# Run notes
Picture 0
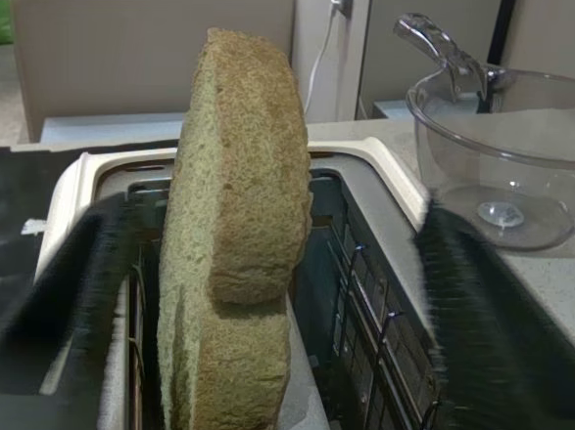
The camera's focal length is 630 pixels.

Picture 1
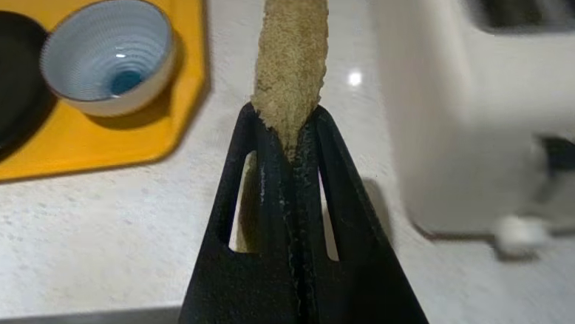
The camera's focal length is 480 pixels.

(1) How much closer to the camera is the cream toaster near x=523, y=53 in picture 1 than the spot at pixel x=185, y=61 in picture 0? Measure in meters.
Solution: 1.78 metres.
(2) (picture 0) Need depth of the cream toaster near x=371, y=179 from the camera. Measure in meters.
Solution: 0.23 metres.
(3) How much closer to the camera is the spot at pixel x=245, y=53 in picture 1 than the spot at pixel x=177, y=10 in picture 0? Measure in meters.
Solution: 1.47 metres.
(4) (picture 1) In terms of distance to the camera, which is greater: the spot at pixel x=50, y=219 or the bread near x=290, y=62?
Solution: The spot at pixel x=50, y=219.
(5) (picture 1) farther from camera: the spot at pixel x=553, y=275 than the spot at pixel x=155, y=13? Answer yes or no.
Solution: No.
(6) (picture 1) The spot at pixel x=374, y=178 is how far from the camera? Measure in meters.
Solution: 0.38 metres.
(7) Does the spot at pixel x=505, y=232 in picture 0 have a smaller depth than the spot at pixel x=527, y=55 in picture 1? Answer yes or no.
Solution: No.
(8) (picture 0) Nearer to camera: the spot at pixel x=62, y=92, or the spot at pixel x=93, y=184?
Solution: The spot at pixel x=93, y=184.
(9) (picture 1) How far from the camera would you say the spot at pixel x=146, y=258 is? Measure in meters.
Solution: 0.36 metres.
